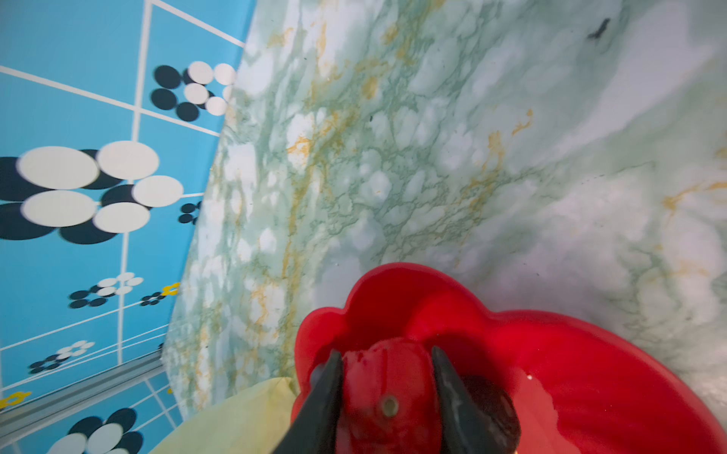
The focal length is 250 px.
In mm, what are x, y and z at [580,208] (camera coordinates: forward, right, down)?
(128, 99, -6)

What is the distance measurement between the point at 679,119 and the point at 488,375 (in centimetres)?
15.2

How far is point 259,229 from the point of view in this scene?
0.293m

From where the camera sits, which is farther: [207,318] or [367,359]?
[207,318]

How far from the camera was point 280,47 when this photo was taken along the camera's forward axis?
0.244 meters

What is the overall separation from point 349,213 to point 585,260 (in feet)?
0.517

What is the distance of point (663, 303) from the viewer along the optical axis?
11.4cm

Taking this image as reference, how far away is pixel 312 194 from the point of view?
0.776ft

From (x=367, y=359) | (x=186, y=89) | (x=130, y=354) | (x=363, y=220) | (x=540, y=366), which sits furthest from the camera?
(x=130, y=354)

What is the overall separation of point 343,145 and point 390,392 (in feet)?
0.581

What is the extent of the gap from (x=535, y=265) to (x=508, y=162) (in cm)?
5.6

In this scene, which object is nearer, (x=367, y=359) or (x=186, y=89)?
(x=367, y=359)

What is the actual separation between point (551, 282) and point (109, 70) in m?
0.424

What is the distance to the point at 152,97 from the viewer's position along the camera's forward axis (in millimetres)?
291

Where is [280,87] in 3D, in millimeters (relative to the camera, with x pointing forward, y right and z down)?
(249, -103, -124)

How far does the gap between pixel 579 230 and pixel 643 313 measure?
0.143 feet

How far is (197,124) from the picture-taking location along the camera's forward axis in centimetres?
34.0

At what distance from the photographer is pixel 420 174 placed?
17.5 centimetres

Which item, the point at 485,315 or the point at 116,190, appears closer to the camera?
the point at 485,315

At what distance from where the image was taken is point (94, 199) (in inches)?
12.69

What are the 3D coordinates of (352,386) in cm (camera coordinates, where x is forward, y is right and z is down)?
(7.8, -1.0, 4.8)

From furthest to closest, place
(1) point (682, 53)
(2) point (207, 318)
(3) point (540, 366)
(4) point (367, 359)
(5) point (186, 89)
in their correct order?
(2) point (207, 318) > (5) point (186, 89) > (3) point (540, 366) > (1) point (682, 53) > (4) point (367, 359)

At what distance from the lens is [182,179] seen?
37.5 centimetres
